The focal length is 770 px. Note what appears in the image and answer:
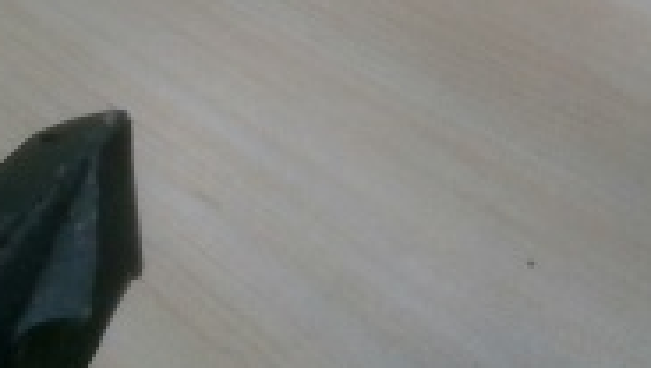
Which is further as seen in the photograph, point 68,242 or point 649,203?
point 649,203

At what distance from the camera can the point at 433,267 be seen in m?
0.153

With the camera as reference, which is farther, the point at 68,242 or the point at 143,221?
the point at 143,221

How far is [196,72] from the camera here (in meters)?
0.184

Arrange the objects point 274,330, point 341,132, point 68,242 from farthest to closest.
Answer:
point 341,132
point 274,330
point 68,242

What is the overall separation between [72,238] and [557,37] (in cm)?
13.1

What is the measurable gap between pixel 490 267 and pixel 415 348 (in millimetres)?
22

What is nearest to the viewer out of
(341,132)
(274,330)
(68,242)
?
(68,242)

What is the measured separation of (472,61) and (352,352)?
0.072 metres

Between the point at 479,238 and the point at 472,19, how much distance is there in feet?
0.190

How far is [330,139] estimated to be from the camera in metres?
0.170

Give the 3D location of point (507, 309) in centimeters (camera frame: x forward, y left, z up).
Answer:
(14.7, -3.5, -2.3)

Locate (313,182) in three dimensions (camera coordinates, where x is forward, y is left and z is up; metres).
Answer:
(0.165, 0.002, 0.001)

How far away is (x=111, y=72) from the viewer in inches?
7.36

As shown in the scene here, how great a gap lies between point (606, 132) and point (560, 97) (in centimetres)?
1.3

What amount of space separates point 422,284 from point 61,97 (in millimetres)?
97

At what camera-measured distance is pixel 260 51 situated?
0.185 metres

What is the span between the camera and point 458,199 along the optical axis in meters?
0.160

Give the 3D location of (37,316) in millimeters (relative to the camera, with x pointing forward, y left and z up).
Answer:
(74, 27, -12)

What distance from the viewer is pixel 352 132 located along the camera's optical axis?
0.171 meters

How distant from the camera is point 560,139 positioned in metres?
0.163

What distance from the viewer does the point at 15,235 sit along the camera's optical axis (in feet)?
0.232

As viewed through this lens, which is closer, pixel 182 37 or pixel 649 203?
pixel 649 203
